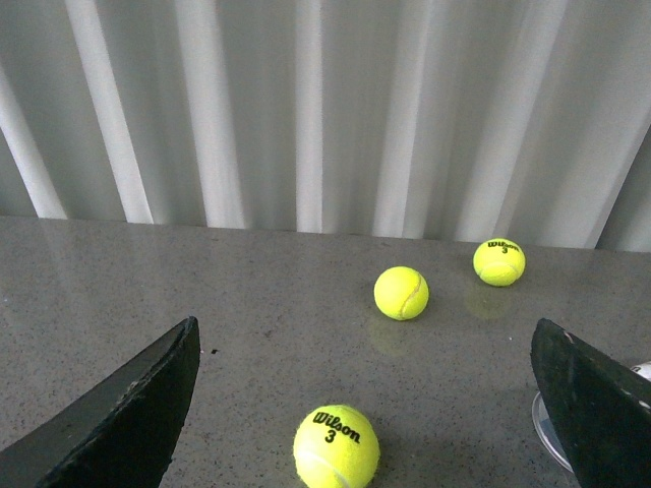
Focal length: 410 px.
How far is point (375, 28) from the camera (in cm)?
52.8
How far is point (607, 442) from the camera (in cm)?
7.7
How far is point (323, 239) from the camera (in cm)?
68.2
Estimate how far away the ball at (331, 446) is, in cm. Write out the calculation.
Physical size: about 6.7 cm
Edges: (293, 446), (378, 446)
Apparent size = 378 - 293 = 85 px
Distance from the camera = focal length * physical size / apparent size = 410 * 6.7 / 85 = 32.3 cm
